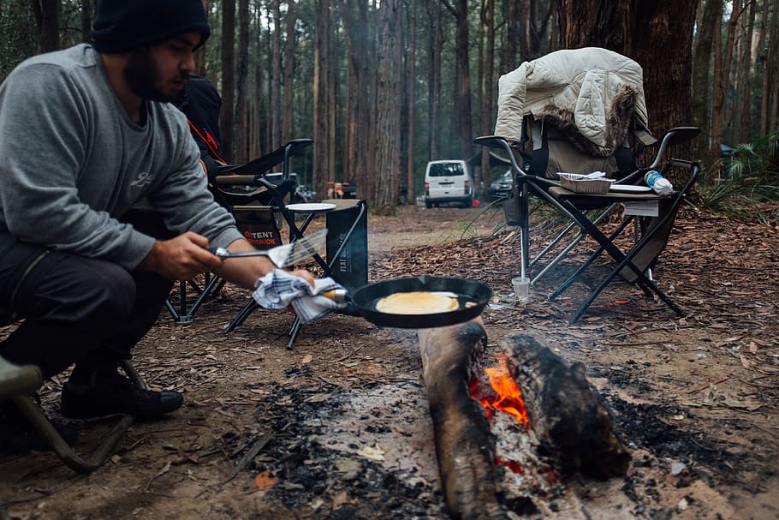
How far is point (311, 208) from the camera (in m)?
3.424
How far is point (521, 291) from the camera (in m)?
4.113
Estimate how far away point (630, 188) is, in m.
3.723
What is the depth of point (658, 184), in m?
3.576
